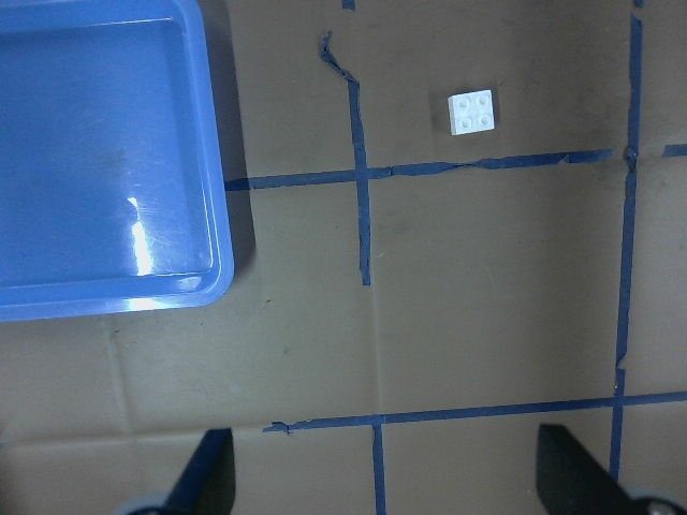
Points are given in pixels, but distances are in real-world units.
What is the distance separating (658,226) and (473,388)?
225 millimetres

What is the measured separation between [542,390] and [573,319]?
76mm

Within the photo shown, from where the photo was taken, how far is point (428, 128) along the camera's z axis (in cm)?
43.0

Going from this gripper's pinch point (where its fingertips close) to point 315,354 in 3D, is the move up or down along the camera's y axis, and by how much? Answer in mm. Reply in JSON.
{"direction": "down", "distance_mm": 35}

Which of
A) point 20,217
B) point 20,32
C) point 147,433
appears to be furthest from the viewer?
point 147,433

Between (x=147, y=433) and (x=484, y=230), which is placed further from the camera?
(x=147, y=433)

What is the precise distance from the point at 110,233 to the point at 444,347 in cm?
32.6

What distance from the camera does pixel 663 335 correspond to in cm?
47.4

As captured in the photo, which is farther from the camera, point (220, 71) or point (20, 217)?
point (20, 217)

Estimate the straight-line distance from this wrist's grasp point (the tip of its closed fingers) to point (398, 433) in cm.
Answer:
35.8

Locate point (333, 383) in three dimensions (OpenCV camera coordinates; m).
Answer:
(-0.012, 0.122, 0.483)

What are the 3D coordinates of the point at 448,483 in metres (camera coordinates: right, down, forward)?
(0.104, 0.231, 0.509)

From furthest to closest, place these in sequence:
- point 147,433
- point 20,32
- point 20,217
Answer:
1. point 147,433
2. point 20,217
3. point 20,32

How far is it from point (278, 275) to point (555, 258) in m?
0.254

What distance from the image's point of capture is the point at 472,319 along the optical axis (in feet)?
1.540

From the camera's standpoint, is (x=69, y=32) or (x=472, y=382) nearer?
(x=69, y=32)

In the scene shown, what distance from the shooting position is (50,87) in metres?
0.421

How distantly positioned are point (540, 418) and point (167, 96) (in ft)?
1.506

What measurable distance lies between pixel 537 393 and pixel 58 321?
0.463m

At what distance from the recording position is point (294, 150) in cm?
43.4

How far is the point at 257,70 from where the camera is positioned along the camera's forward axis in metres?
0.419

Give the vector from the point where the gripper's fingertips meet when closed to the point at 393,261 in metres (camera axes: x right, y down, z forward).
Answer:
(0.032, -0.054, 0.296)

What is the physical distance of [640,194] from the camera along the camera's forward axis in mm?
444

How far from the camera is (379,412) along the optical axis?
1.611ft

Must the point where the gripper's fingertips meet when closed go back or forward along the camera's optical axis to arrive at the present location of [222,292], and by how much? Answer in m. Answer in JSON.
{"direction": "forward", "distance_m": 0.269}

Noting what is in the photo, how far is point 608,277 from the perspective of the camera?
18.16 inches

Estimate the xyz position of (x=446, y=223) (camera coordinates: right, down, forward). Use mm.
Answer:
(90, -30, 449)
